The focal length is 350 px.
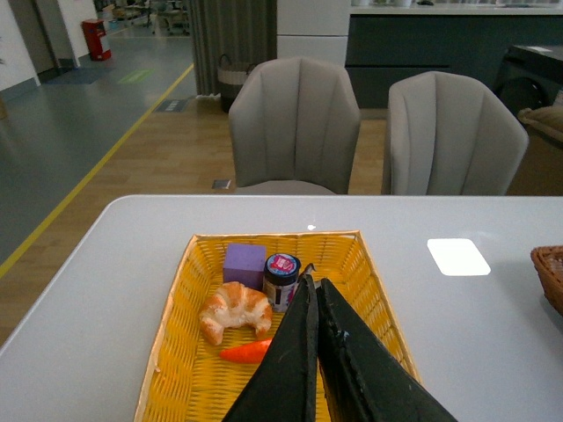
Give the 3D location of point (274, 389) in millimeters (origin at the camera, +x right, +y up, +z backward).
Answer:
(-1, -30, -61)

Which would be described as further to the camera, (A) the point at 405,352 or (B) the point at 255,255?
(B) the point at 255,255

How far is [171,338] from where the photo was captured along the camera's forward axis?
1.372 feet

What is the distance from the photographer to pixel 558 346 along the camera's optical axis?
0.477 m

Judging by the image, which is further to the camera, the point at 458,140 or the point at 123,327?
the point at 458,140

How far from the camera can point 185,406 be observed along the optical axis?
387 millimetres

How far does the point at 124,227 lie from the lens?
2.355ft

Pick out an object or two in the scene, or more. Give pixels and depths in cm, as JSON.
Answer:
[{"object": "yellow tray", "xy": [176, 360], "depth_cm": 40.8}]

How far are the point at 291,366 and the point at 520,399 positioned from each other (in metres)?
0.492

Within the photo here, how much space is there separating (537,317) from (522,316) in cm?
2.0

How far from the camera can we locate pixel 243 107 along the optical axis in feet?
3.637

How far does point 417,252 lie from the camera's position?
2.108ft

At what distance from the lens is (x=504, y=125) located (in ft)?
3.434

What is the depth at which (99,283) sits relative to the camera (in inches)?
22.89

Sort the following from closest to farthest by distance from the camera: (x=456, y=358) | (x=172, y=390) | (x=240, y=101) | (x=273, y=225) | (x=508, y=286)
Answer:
(x=172, y=390) < (x=456, y=358) < (x=508, y=286) < (x=273, y=225) < (x=240, y=101)

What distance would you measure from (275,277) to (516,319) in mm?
367

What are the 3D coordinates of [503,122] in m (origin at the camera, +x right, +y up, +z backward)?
(0.671, 0.279, -1.047)

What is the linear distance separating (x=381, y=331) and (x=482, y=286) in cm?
24.4
